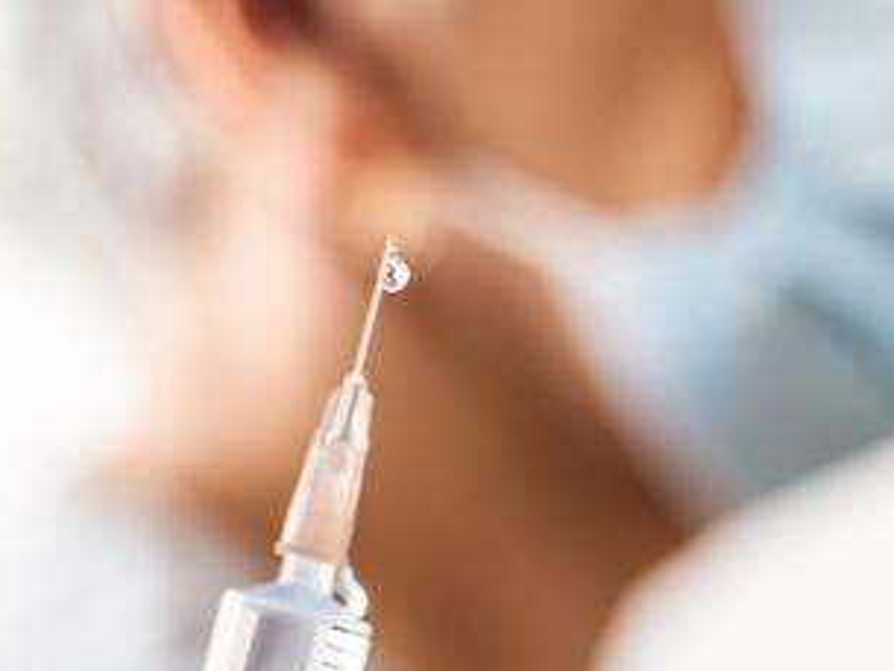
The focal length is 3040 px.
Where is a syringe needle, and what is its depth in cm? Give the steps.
Position in the image: (341, 446)
Endpoints: (309, 561), (394, 241)
Size in the image = √((394 - 309)² + (561 - 241)²) = 331 px
Actual size ≈ 2.8 cm
Distance from the camera = focal length · actual size / size in the image = 3040 · 2.8 / 331 = 25.7 cm
